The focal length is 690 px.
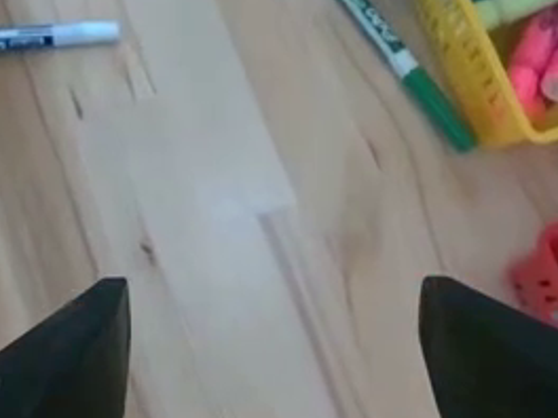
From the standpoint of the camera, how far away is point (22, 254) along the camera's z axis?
0.293 meters

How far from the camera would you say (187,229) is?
1.019 ft

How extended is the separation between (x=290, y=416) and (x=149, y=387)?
0.062 meters

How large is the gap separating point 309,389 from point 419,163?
120 millimetres

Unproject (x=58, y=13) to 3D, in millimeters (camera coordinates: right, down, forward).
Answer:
(-107, -95, 321)

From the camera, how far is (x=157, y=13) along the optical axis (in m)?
0.331

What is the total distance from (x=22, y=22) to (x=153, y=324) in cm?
15.7

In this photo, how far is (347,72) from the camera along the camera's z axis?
34.5 centimetres

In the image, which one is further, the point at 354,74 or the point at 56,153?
the point at 354,74

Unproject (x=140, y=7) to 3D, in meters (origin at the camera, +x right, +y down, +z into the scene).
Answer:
(-0.069, -0.099, 0.330)

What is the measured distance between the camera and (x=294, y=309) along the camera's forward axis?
1.027 ft

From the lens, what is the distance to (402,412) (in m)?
0.313

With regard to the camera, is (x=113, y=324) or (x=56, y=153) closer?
(x=113, y=324)

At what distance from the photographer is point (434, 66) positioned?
0.355 m

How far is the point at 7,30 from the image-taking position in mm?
307

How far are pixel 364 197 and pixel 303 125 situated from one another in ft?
0.148

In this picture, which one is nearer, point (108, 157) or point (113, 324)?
point (113, 324)

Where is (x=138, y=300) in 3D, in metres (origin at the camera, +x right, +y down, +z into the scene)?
(-0.062, 0.040, 0.299)

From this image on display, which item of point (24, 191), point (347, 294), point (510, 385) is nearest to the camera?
point (510, 385)

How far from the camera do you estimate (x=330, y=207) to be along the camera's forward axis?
32.7 centimetres

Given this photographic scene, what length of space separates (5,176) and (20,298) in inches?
2.19

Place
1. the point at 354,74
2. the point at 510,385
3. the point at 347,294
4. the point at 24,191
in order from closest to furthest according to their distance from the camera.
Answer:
the point at 510,385, the point at 24,191, the point at 347,294, the point at 354,74

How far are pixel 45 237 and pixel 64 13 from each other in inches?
4.35
